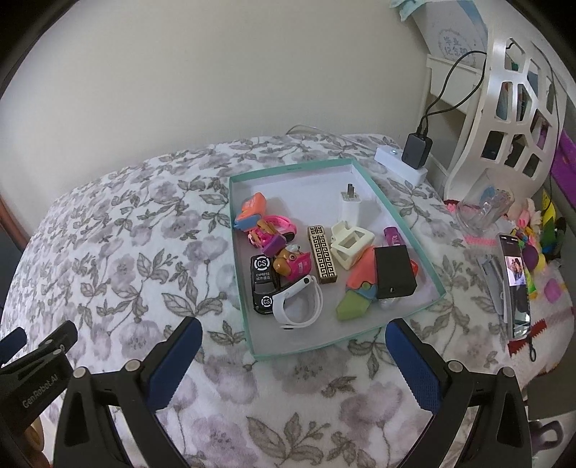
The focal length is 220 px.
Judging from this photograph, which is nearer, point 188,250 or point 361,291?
point 361,291

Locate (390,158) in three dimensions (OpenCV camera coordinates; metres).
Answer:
(0.208, -0.203, 0.405)

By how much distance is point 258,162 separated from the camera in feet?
1.434

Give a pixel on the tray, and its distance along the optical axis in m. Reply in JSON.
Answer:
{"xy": [407, 230], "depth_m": 0.280}

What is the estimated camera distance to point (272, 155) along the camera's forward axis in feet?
1.481

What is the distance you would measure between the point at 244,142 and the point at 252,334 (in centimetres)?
46.6

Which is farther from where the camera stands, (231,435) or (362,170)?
(362,170)

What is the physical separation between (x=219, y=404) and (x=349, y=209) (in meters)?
0.280

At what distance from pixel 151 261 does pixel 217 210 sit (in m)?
0.140

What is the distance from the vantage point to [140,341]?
222 mm

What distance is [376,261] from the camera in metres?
0.226

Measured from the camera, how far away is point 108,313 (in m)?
0.241

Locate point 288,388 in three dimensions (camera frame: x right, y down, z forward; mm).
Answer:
(-3, 138, 197)

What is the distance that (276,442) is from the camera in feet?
0.525

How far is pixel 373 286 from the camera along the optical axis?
23.9 cm

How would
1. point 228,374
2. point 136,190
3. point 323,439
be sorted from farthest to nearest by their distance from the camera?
point 136,190
point 228,374
point 323,439

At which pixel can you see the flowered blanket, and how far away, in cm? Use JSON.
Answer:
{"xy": [126, 234], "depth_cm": 33.5}

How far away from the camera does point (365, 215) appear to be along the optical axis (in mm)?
331

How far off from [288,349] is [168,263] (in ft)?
0.698
